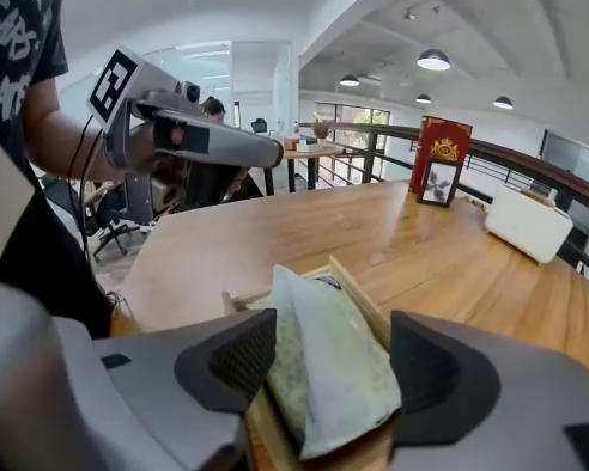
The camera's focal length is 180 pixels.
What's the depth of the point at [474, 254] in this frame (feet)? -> Close to 0.9 feet.
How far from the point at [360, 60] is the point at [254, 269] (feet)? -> My estimate is 21.0 feet.
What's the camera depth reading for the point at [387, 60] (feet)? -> The point at [387, 60] sits about 11.2 feet away.
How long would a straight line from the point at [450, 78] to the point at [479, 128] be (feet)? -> roughly 6.0 feet
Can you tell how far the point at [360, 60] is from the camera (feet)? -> It's 12.0 feet away.
